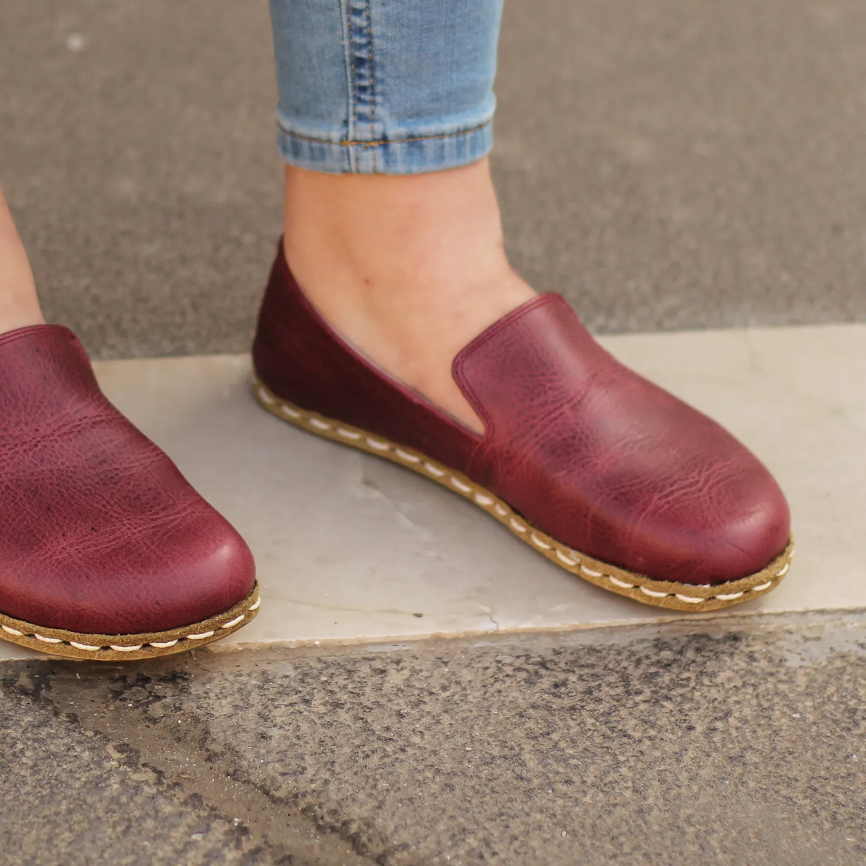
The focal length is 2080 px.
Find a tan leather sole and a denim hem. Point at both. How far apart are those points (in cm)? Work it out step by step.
Tan leather sole: pixel (526, 529), depth ≈ 84.3 cm
Denim hem: pixel (386, 152), depth ≈ 84.0 cm
Offset in the image plane ≈ 16.3 cm
Depth offset = 84.3 - 84.0 = 0.3 cm
Total distance = sqrt(offset in the image plane^2 + depth offset^2) = sqrt(16.3^2 + 0.3^2) = 16.3 cm
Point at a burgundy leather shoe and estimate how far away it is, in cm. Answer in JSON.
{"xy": [550, 452], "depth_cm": 83.3}
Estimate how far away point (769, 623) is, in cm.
81.6
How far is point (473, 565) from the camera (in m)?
0.844
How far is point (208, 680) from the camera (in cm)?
79.1
